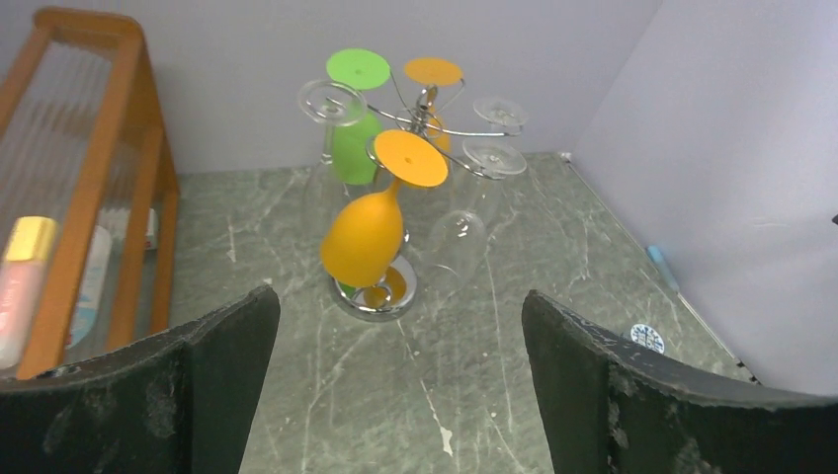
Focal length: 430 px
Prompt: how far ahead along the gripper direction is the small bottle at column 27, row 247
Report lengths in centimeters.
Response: 10.0 centimetres

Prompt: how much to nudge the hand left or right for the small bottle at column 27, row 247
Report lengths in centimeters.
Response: 27.0 centimetres left

